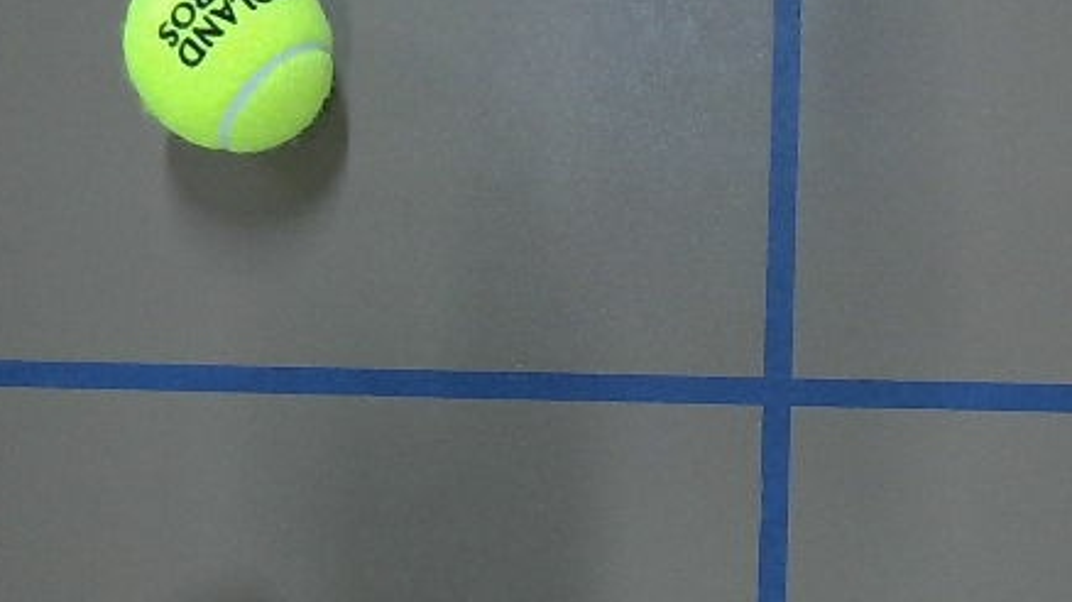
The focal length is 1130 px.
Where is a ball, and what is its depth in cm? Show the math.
Location: (226, 28)
Edge pixels: (123, 47), (331, 47)
Size in pixels = 331 - 123 = 208 px
Physical size: about 6.7 cm
Distance from the camera = focal length * physical size / size in pixels = 1130 * 6.7 / 208 = 36.4 cm
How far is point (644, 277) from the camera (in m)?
0.413
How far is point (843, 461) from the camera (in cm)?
40.3
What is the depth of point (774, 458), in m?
0.404
